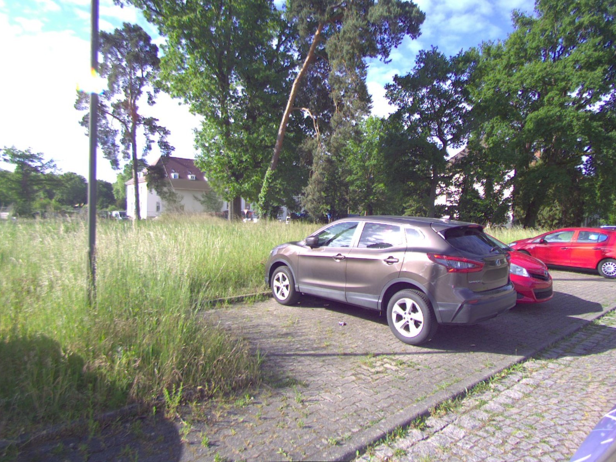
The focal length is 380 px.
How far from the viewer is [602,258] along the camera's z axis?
11.8 meters

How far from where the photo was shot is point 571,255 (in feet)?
40.6

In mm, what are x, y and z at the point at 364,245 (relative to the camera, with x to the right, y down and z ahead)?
(852, 208, 5735)

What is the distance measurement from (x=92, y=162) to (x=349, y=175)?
2062 inches

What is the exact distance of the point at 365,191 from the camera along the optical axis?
59.2 metres

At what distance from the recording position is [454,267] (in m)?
4.43

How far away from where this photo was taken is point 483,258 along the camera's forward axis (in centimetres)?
453

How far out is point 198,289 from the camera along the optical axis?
269 inches

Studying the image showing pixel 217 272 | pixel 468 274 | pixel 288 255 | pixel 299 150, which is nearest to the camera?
pixel 468 274

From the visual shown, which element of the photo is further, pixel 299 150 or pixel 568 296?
pixel 299 150

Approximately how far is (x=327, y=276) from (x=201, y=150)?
29518mm

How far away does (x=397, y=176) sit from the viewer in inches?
1446

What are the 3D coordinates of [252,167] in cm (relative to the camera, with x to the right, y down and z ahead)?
(-490, -538, 3377)

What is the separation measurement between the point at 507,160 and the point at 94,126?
37.4 meters

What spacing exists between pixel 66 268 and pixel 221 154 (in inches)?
1268

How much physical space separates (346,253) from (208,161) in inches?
1158

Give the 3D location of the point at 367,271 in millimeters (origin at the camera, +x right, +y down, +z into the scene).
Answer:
(839, 547, 5354)

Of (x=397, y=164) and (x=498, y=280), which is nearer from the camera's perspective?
(x=498, y=280)

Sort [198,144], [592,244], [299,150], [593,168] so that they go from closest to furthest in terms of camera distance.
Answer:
1. [592,244]
2. [299,150]
3. [198,144]
4. [593,168]

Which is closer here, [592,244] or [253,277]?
[253,277]

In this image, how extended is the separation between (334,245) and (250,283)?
2.36m

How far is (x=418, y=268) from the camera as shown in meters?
4.74

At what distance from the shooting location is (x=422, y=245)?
4896 mm
